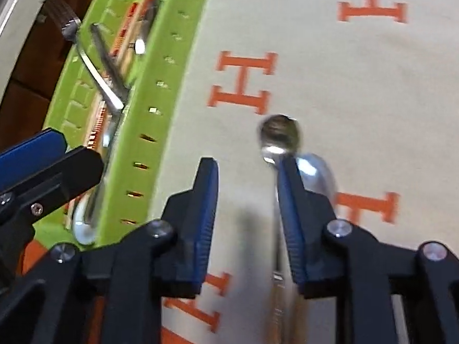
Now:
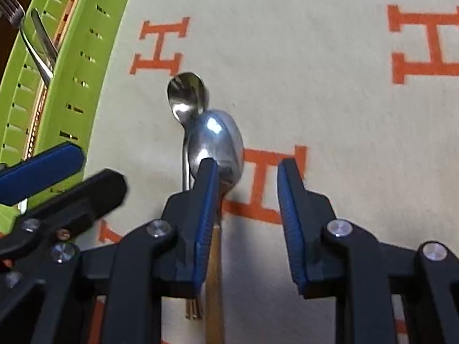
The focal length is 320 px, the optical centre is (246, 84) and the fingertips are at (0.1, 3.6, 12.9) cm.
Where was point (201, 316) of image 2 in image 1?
out of view
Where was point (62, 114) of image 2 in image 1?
[136, 143]
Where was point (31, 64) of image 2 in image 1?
[87, 81]
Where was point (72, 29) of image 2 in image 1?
[147, 54]
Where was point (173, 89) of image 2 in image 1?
[270, 132]
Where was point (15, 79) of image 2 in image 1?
[68, 94]
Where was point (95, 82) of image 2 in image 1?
[167, 110]
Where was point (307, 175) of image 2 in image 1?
[396, 219]
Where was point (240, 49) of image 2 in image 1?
[331, 94]
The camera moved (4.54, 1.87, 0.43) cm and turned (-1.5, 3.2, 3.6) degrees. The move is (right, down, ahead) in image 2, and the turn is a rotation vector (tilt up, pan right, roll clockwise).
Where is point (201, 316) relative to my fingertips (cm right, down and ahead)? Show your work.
In image 1: out of view, so can't triangulate
Estimated depth ~ 13.7 cm
Right of the camera ~ -2.4 cm
Down from the camera ~ 12.5 cm
Offset = (right, down, depth) - fingertips = (-2.4, 12.5, 13.7) - (0.1, 3.6, 12.9) = (-2.5, 8.9, 0.8) cm
Would closing now pinch that exact spot? no
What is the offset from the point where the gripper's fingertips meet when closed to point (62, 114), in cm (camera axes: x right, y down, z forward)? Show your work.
In image 1: (136, 143)
Lens distortion: too large to triangulate
Estimated depth ~ 19.9 cm
Right of the camera ~ -13.0 cm
Down from the camera ~ 2.1 cm
Offset = (right, down, depth) - fingertips = (-13.0, 2.1, 19.9) - (0.1, 3.6, 12.9) = (-13.1, -1.5, 7.0) cm
Would closing now pinch that exact spot? no
